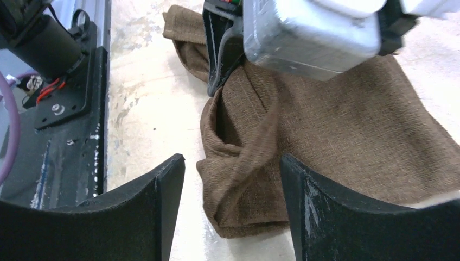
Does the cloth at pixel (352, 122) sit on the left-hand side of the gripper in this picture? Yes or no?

No.

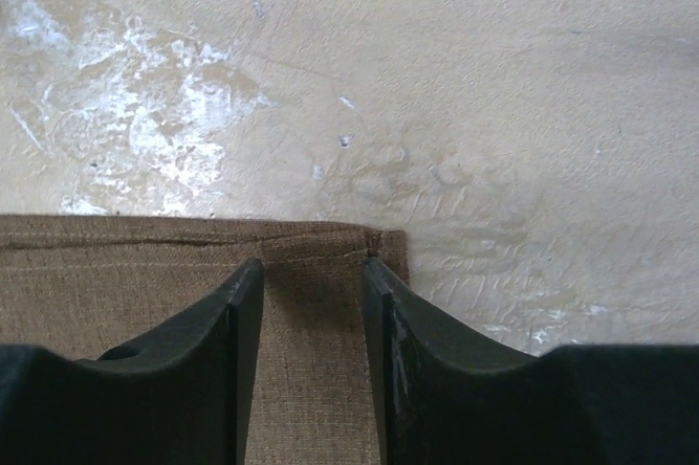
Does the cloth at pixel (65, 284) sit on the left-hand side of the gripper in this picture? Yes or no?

Yes.

